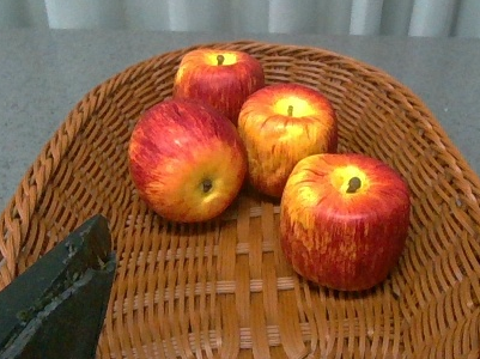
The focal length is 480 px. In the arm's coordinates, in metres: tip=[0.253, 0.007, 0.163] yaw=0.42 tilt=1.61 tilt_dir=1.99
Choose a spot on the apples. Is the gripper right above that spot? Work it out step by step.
Apples: pixel (344, 221)
Spot straight below the gripper: below the image
Error right in the image ≈ 0.034 m
Error up in the image ≈ 0.100 m
Image right, in the arm's axes = (cos(yaw), sin(yaw)) = (cos(0.42), sin(0.42)) = (0.913, 0.408)
Image up, in the arm's axes = (-sin(yaw), cos(yaw)) = (-0.408, 0.913)
Move = error right * image right + error up * image up = 0.034 * (0.913, 0.408) + 0.100 * (-0.408, 0.913) = (-0.010, 0.105) m
New position = tip + move = (0.253, 0.007) + (-0.010, 0.105) = (0.243, 0.112) m
Length of the move = sqrt((-0.010)^2 + 0.105^2) = 0.105 m
Lined up (within 0.02 m)? 0.105 >= 0.02, so no
